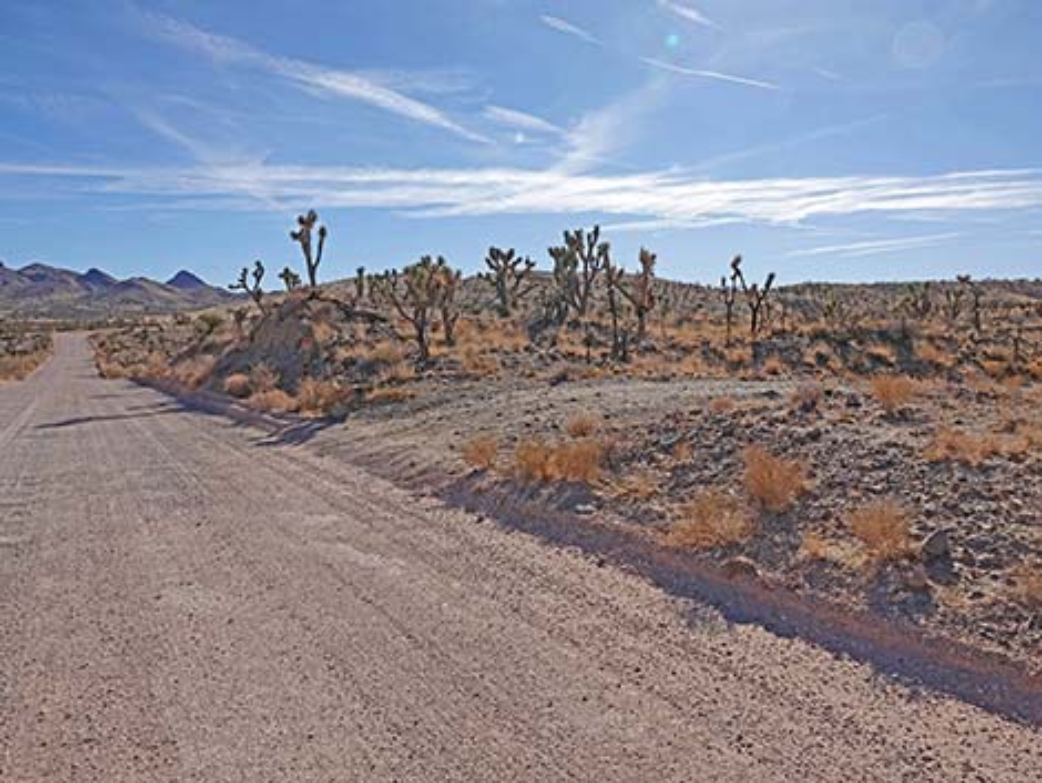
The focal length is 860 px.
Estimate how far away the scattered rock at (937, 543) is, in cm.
675.0
